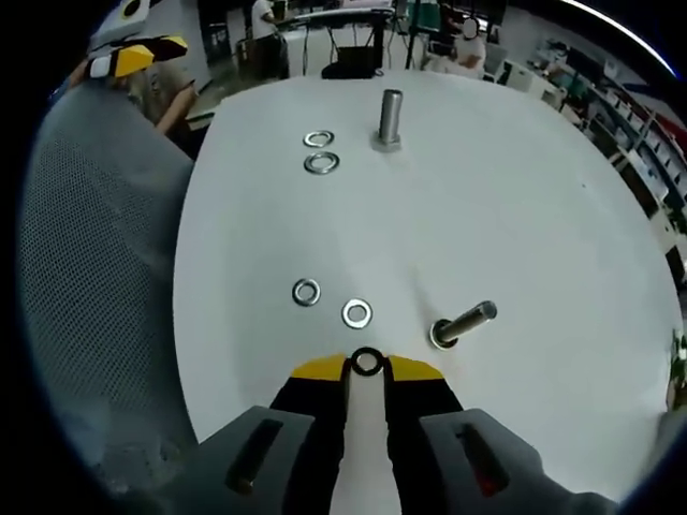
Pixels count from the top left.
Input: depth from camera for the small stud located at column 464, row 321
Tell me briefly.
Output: 9.9cm or so.
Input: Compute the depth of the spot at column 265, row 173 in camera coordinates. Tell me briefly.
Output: The spot at column 265, row 173 sits about 20.8cm away.
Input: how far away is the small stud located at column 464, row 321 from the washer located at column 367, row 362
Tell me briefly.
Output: It comes to 6.3cm.
